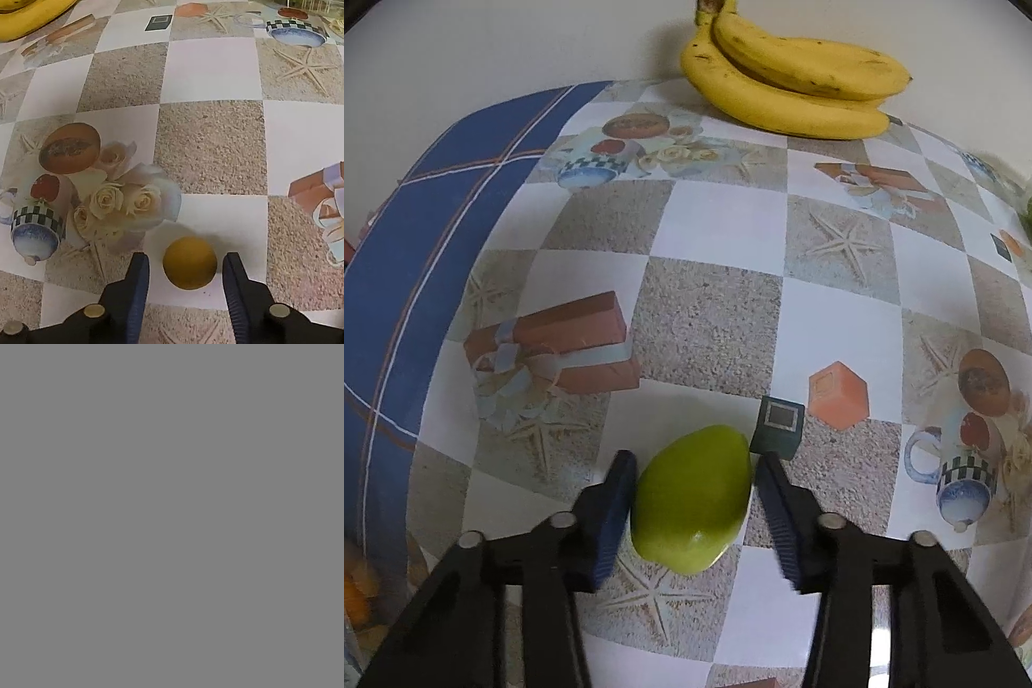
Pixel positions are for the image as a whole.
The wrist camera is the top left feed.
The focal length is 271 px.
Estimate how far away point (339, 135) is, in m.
0.143
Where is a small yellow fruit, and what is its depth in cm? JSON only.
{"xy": [189, 263], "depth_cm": 12.0}
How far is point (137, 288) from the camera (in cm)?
9.5
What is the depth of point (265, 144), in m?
0.150
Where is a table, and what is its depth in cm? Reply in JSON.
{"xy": [215, 82], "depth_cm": 17.0}
